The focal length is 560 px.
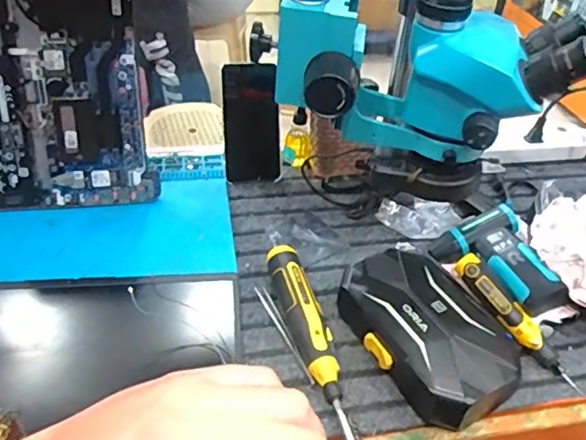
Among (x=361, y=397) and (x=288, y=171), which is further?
(x=288, y=171)

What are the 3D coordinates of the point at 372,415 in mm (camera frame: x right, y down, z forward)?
(73, 178, 529)

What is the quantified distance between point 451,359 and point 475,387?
1.27 inches

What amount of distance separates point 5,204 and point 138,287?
226mm

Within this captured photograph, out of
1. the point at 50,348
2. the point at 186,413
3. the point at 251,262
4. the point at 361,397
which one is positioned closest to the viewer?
the point at 186,413

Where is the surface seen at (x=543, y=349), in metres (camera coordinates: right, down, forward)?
(0.255, 0.130, 0.576)

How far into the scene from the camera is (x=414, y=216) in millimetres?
736

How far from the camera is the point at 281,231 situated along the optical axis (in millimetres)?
709

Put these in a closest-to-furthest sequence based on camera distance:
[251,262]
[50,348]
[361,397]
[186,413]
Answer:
1. [186,413]
2. [361,397]
3. [50,348]
4. [251,262]

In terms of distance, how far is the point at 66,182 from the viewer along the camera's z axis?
70.7 cm

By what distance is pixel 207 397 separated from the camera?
230 mm

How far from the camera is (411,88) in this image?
531 millimetres

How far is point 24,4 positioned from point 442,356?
0.576m

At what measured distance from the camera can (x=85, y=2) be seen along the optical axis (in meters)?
0.625

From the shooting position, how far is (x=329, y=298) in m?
0.630

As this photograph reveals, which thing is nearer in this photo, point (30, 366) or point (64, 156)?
point (30, 366)

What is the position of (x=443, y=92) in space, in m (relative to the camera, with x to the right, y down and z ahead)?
(0.144, -0.122, 0.525)

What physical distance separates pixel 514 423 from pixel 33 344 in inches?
18.97

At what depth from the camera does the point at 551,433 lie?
21.44 inches

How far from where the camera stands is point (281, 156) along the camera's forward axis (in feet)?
2.677

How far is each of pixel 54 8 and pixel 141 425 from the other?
559 mm

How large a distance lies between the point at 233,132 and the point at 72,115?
0.659 ft

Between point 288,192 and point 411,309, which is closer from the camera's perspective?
point 411,309
